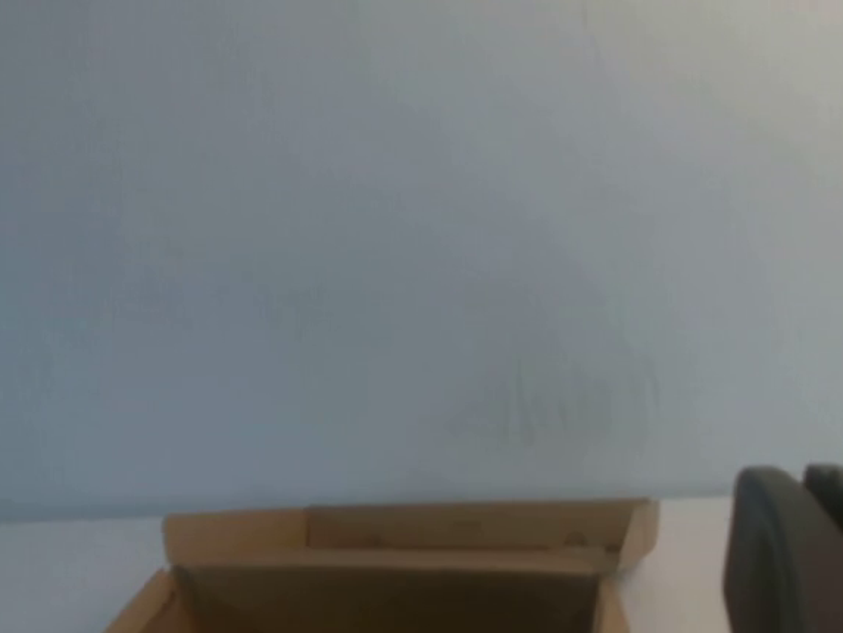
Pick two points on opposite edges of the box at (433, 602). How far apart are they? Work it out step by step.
Actual span ≈ 32.8 cm
Endpoints: (131, 602), (620, 602)
Span in the image = 620 − 131 = 489 px
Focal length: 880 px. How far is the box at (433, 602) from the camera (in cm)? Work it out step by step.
Distance = focal length × actual span / span in the image = 880 × 32.8 / 489 = 59.0 cm
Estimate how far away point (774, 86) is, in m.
0.660
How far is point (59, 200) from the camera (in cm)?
82.4
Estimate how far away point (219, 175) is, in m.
0.780
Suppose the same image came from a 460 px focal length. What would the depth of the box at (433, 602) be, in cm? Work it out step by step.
Distance = focal length × actual span / span in the image = 460 × 32.8 / 489 = 30.9 cm
